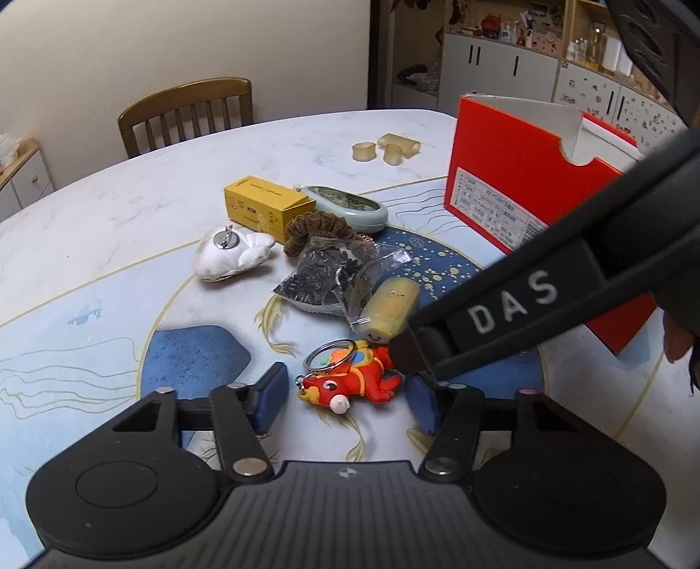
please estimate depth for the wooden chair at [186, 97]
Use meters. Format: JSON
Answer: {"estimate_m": 0.828}
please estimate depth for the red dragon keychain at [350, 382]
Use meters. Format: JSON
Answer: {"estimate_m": 0.152}
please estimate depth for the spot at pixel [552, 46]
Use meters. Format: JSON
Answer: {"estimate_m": 1.342}
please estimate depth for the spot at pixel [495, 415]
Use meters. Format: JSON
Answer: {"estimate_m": 0.091}
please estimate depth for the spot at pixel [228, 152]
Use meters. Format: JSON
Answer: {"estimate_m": 0.396}
